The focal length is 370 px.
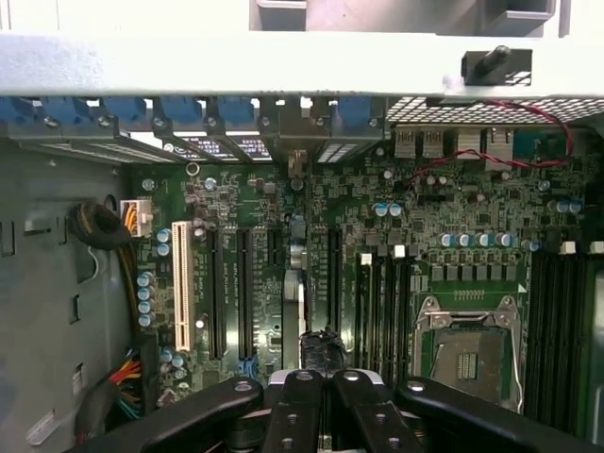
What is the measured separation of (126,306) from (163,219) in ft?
0.215

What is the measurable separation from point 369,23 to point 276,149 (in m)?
0.146

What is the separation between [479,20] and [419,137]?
98 mm

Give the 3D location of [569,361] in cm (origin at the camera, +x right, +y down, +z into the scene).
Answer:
(19.3, 9.4, 26.5)

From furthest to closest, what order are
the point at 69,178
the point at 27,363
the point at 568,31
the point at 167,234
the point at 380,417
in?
the point at 568,31, the point at 167,234, the point at 69,178, the point at 27,363, the point at 380,417

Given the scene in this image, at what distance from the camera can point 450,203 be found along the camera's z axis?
10.00 inches

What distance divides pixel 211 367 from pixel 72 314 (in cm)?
10.2

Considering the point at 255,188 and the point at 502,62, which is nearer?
the point at 502,62

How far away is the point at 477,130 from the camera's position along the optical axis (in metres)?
0.222

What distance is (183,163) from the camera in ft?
0.811

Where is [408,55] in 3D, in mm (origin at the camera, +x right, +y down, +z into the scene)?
(29, -48, 100)

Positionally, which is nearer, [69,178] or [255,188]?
[69,178]

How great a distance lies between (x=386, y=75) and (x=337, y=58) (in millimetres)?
14

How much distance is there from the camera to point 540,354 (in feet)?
0.870

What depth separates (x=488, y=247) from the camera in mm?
257

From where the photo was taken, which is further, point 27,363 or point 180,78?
point 27,363

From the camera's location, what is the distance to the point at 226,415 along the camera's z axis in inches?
3.52

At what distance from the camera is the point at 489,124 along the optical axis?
0.711 ft

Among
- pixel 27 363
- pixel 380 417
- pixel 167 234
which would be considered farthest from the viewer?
pixel 167 234

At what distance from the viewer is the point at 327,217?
0.832 feet

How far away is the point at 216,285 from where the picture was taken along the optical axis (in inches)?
10.02

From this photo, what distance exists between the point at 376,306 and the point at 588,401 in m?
0.172

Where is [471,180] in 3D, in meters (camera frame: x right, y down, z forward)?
(0.116, -0.034, 0.253)
